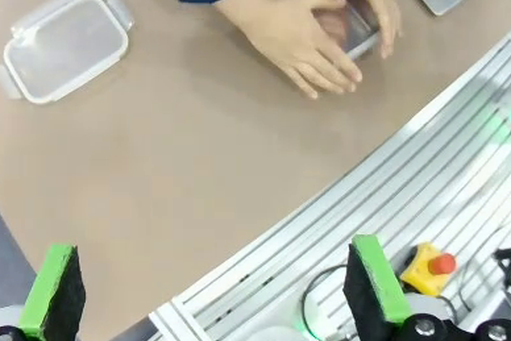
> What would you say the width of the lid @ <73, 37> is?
19 centimeters.
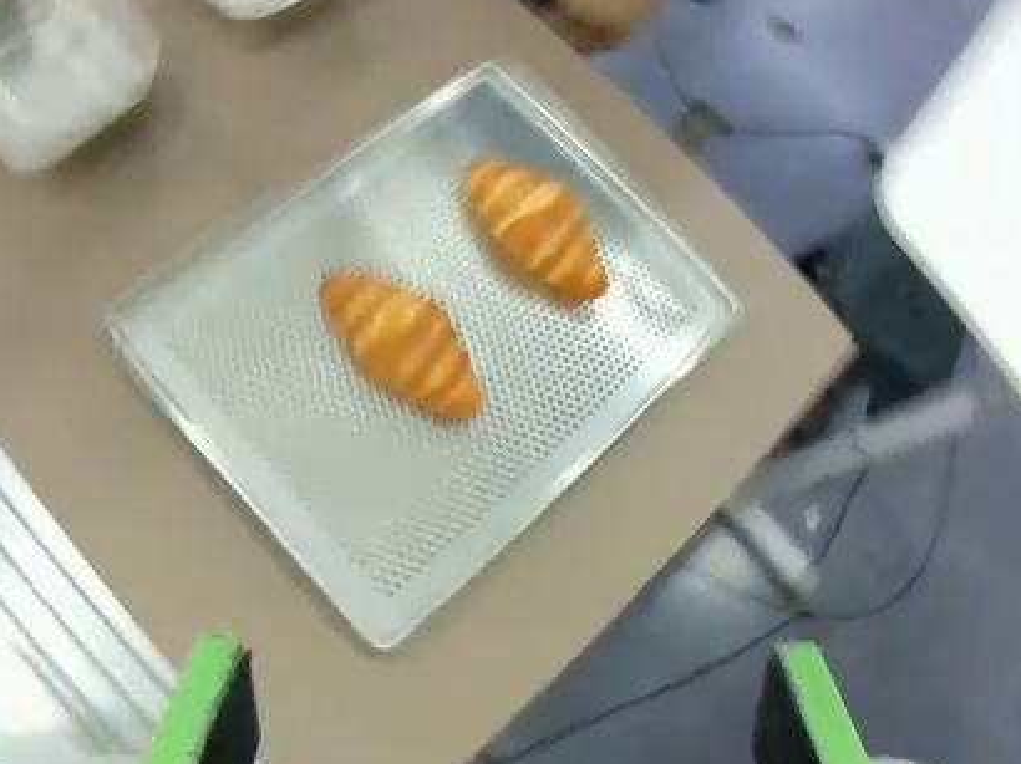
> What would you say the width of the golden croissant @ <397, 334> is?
7 centimeters.
